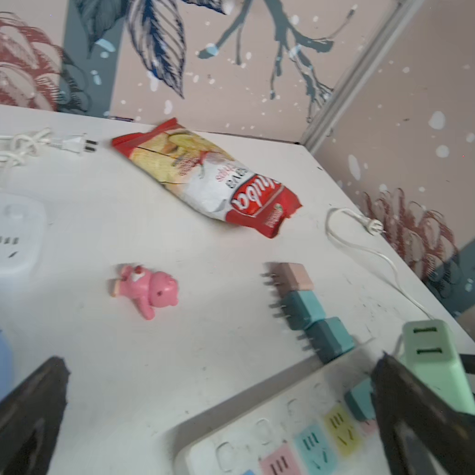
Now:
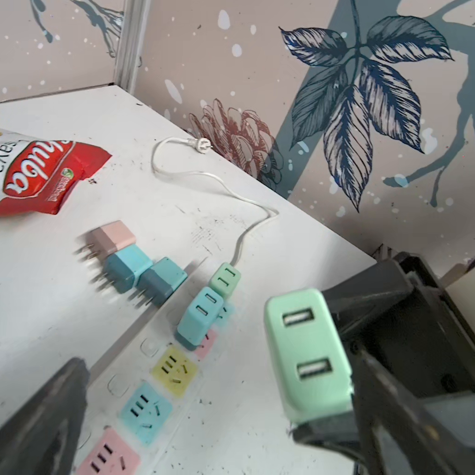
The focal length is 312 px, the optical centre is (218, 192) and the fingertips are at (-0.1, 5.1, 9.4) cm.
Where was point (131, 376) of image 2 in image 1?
[306, 409]
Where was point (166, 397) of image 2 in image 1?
[333, 449]
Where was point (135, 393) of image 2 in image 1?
[308, 427]
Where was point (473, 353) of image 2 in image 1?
out of view
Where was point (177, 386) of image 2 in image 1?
[343, 446]
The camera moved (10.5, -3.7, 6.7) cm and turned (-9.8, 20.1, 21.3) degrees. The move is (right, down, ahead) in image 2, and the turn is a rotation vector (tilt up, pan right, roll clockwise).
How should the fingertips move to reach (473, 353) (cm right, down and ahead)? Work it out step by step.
In image 1: out of view, so can't triangulate
Depth by eye ≈ 15.0 cm
Right of the camera ≈ 12.3 cm
Down from the camera ≈ 7.2 cm
Offset = (right, down, depth) − fingertips = (12.3, 7.2, 15.0) − (-0.1, 5.1, 9.4) = (12.4, 2.1, 5.6) cm
Between the fingers? no
